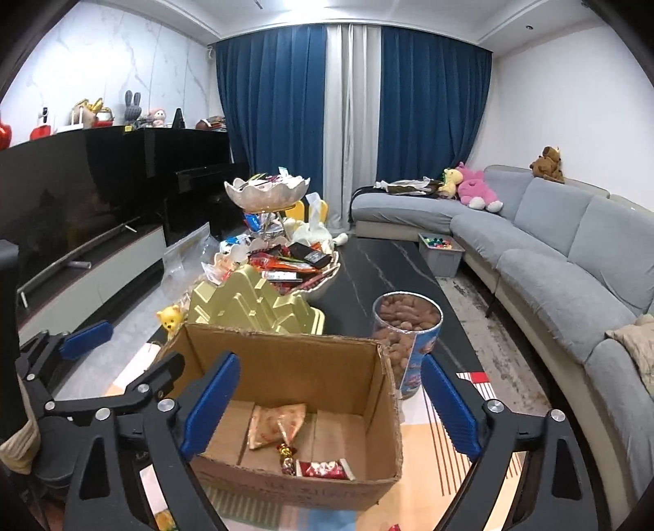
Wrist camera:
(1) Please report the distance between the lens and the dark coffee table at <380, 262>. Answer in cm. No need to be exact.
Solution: 82 centimetres.
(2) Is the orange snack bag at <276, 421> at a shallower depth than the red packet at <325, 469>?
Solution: no
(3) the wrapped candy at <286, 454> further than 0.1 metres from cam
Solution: yes
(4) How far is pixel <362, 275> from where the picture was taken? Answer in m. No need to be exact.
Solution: Somewhere near 0.72 metres.
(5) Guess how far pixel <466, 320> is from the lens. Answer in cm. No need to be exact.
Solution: 116 centimetres, roughly.
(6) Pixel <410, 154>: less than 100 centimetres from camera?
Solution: no
